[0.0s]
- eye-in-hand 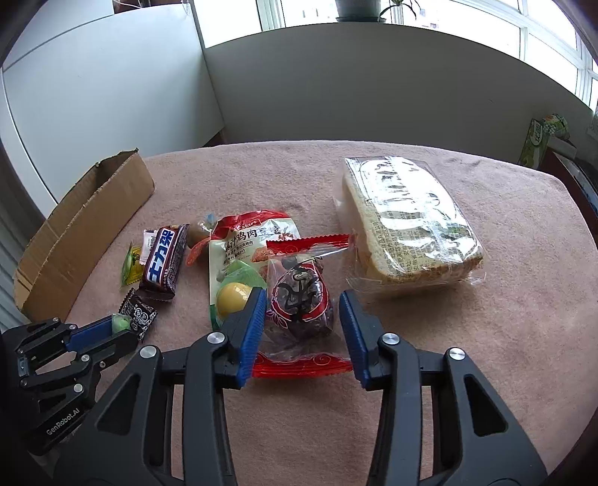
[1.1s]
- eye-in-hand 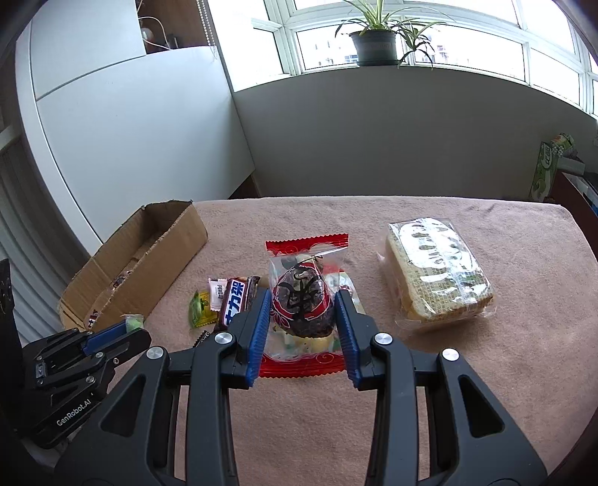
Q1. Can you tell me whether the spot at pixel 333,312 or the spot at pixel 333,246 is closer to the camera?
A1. The spot at pixel 333,312.

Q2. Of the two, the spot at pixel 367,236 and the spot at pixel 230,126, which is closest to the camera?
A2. The spot at pixel 367,236.

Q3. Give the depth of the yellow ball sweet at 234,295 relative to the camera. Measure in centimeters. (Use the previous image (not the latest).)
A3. About 12.6 centimeters.

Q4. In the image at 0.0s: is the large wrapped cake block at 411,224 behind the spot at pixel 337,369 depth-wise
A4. Yes.

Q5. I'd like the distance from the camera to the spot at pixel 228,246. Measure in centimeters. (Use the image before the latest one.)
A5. About 17.1 centimeters.

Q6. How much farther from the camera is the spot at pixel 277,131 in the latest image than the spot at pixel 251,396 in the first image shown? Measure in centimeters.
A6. 62.6 centimeters.

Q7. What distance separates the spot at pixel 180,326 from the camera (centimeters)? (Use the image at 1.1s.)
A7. About 21.5 centimeters.

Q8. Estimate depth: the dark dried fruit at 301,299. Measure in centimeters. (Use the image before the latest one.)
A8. About 11.3 centimeters.

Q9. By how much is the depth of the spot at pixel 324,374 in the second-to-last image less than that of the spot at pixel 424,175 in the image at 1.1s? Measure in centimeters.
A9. 57.2 centimeters.

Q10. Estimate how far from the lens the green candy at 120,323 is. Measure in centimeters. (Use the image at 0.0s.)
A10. About 12.3 centimeters.

